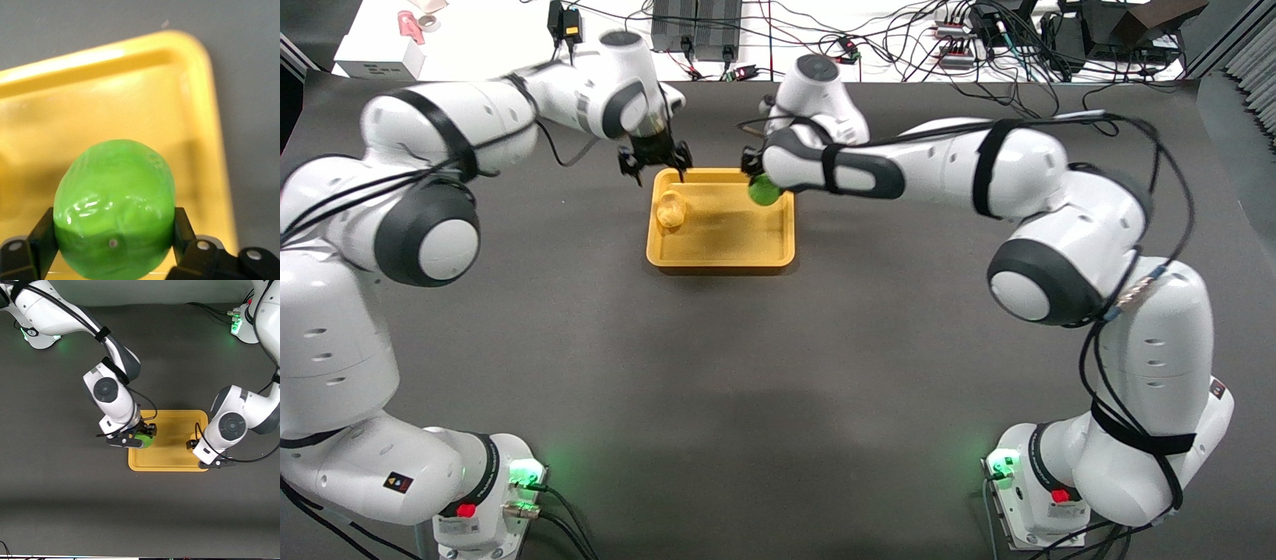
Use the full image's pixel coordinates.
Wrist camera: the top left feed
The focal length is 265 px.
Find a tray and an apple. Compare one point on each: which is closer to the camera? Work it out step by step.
Tray: at (113, 101), depth ~ 26.9 cm
Apple: at (113, 218), depth ~ 13.8 cm
Compare the depths: 13.8 < 26.9
Closer to the camera: apple
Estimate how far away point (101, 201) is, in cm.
13.9
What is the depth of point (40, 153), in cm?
29.6
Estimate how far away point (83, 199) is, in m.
0.140
